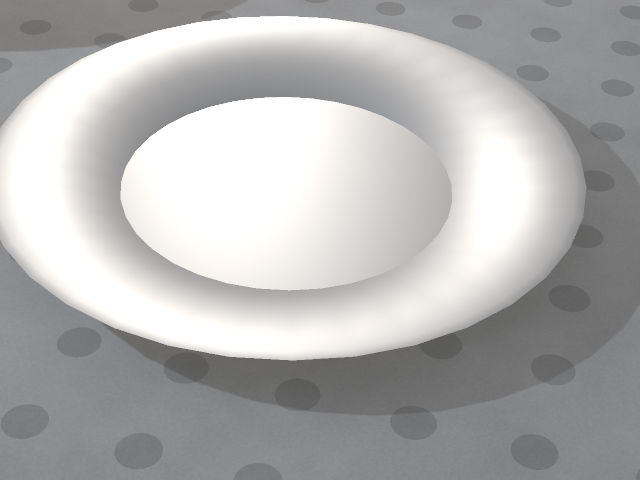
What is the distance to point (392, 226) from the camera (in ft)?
1.231

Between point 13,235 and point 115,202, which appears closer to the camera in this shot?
point 13,235

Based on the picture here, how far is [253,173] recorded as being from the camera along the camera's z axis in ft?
1.296

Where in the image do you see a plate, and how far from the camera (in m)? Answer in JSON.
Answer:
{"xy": [287, 188], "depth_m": 0.389}

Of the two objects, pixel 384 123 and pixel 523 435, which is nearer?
pixel 523 435

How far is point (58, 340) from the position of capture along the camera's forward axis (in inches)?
13.26

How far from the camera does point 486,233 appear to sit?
364 mm

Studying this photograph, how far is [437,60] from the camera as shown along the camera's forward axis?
0.437 m

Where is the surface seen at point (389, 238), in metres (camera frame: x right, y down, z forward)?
(0.021, 0.000, 0.370)

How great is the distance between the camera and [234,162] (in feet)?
1.311

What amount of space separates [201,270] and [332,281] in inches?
1.49

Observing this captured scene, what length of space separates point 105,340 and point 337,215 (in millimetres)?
84

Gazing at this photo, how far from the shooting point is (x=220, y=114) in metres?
0.422

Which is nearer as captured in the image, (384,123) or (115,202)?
(115,202)

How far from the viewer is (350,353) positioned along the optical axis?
0.315m

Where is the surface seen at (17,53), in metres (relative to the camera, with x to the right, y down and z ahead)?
(-0.112, -0.069, 0.459)

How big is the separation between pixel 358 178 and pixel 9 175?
10.8 cm

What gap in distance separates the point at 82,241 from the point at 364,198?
8.9 cm
